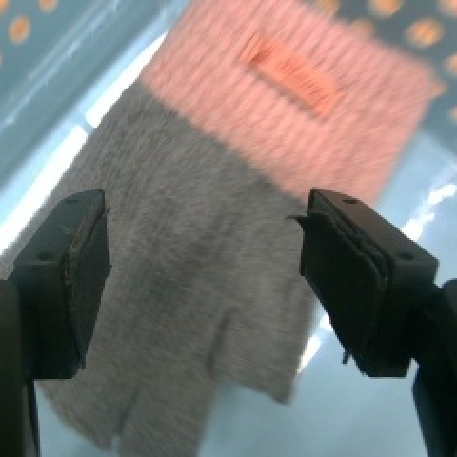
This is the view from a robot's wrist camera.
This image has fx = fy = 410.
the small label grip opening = 13 mm.
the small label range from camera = 154 mm.
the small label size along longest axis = 39 mm.
